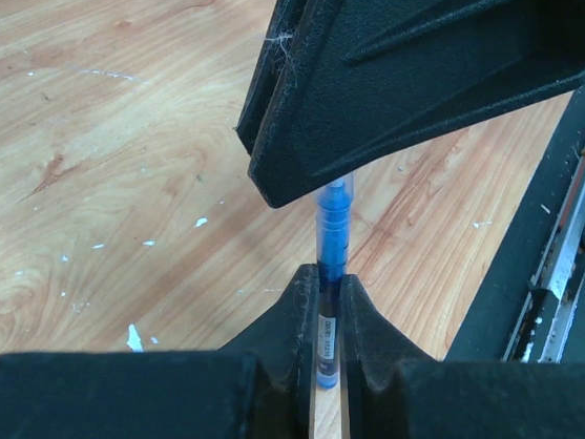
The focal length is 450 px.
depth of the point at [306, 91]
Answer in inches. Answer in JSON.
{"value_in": 3.7}
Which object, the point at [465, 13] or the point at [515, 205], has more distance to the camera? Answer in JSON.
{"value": "point at [515, 205]"}
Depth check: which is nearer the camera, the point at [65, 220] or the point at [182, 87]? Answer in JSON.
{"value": "point at [65, 220]"}
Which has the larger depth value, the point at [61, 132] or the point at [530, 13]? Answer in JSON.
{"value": "point at [61, 132]"}
